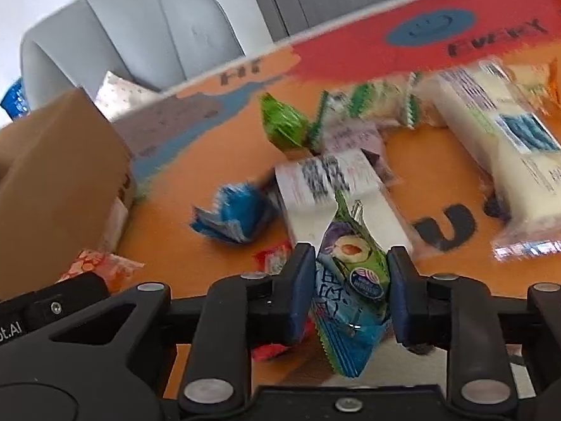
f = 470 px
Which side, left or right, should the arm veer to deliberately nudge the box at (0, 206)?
left
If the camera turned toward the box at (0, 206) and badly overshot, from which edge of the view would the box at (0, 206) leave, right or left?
right
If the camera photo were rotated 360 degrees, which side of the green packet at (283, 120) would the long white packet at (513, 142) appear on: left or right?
right
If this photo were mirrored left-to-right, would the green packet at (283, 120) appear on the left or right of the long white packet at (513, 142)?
right
